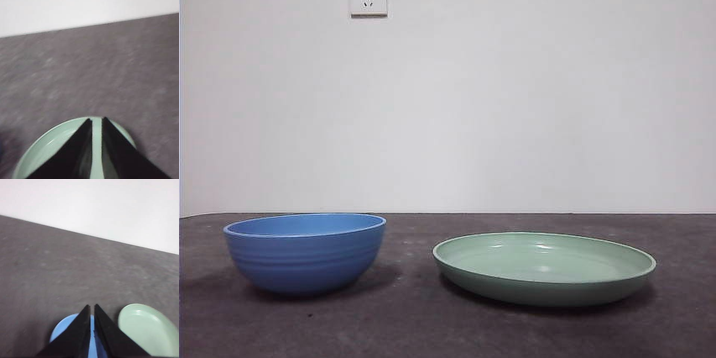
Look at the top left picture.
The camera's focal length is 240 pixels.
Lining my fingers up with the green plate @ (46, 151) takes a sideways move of 9 cm to the left.
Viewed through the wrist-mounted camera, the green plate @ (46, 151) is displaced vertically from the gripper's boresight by 22 cm down.
